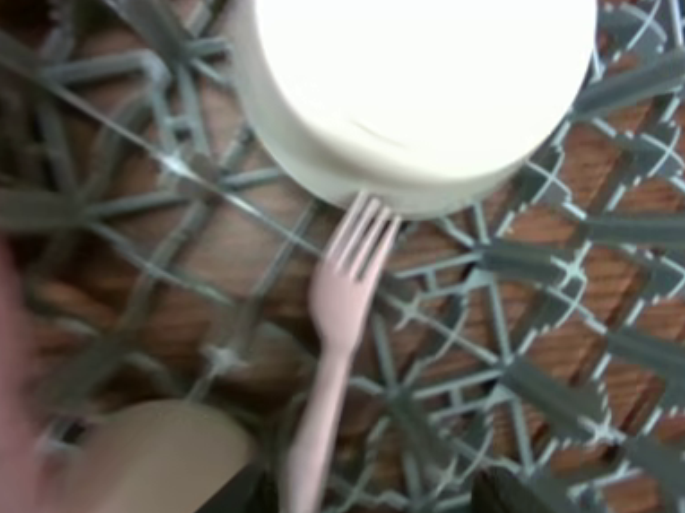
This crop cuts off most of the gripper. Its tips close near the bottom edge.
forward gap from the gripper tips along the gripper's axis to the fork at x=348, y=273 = 9.3cm
